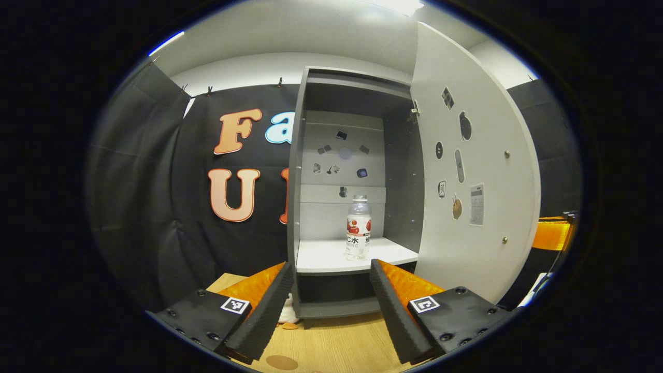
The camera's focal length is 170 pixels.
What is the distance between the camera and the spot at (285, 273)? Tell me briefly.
The camera is 4.8 in from the spot at (285, 273).
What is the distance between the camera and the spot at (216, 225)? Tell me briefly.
The camera is 28.6 in from the spot at (216, 225).
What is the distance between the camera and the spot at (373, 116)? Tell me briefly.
The camera is 27.0 in from the spot at (373, 116).
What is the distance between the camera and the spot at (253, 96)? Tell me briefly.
The camera is 31.6 in from the spot at (253, 96).
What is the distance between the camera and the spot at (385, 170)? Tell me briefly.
The camera is 27.2 in from the spot at (385, 170).
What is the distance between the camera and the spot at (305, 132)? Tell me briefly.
The camera is 26.4 in from the spot at (305, 132).
